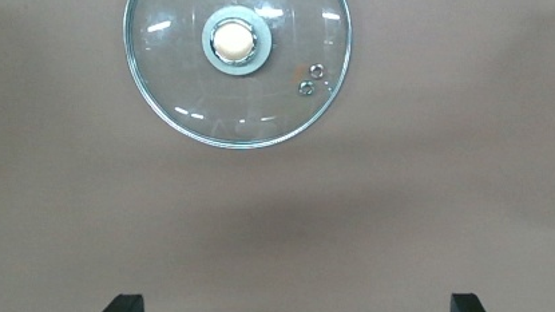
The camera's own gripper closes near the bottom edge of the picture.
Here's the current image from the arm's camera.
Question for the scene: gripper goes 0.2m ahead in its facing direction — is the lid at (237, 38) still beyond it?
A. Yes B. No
A.
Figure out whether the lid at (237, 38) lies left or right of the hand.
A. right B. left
B.
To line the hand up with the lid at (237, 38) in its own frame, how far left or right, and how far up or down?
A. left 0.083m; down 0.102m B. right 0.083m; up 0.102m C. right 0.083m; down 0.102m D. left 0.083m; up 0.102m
D.
